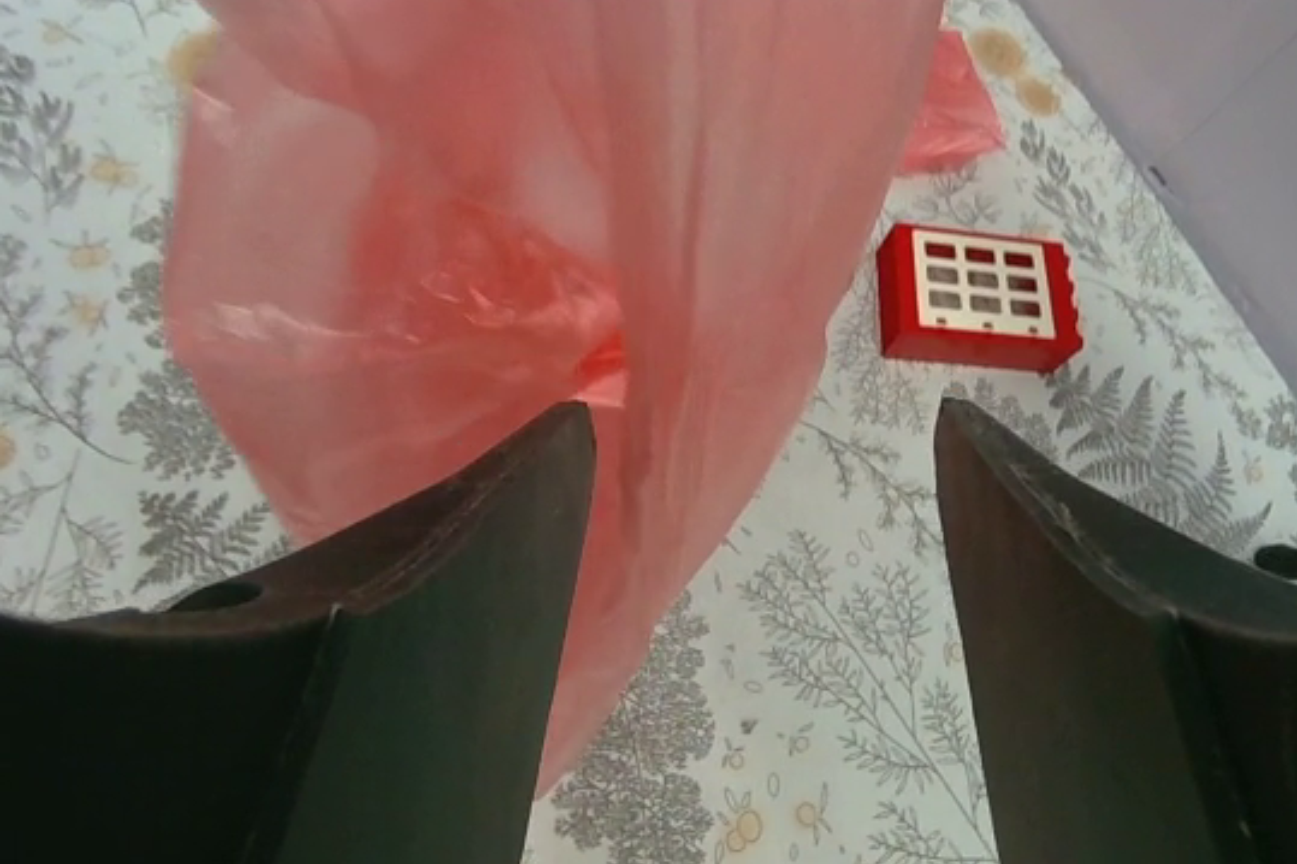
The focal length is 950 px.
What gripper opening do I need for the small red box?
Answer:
68 mm.
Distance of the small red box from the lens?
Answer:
478 mm.
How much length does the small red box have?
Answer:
104 mm.
